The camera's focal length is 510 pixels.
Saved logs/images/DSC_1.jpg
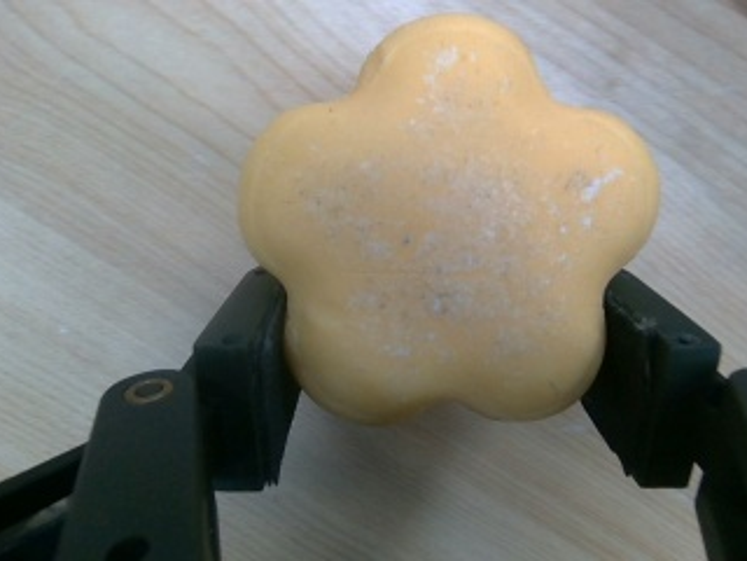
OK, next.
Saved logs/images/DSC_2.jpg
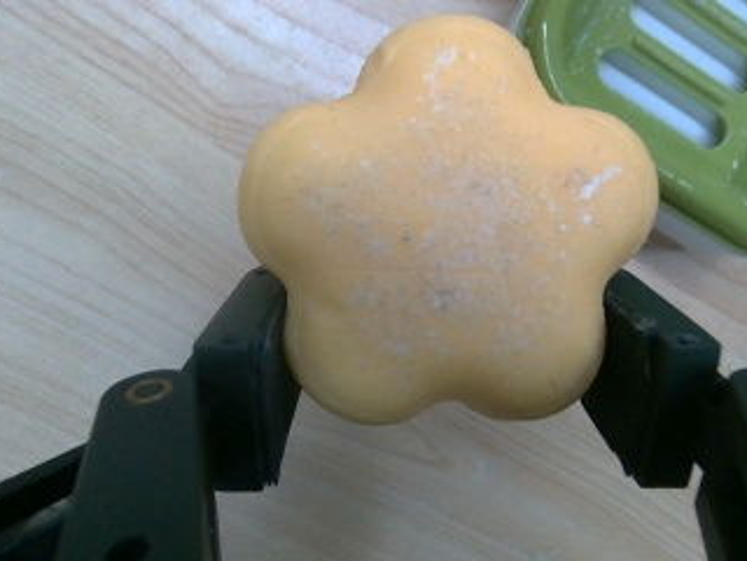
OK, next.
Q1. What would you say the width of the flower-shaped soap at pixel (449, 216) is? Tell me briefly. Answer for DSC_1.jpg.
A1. In reality, the flower-shaped soap at pixel (449, 216) is 2.4 inches wide.

